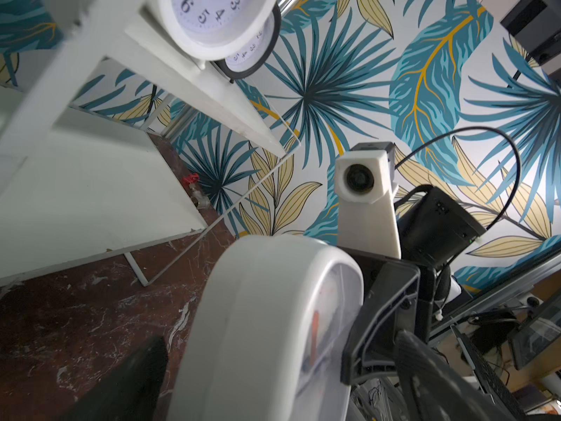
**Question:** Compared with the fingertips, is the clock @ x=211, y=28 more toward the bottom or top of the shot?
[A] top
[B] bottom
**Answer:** [A]

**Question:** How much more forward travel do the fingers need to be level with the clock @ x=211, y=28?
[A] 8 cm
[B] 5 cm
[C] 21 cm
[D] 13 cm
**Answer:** [D]

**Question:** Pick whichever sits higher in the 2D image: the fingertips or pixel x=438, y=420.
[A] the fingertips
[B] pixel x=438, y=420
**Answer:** [A]

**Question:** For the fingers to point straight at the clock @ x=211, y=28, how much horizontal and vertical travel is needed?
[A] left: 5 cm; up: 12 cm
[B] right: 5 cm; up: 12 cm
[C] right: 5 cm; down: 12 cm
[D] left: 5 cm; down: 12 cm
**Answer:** [A]

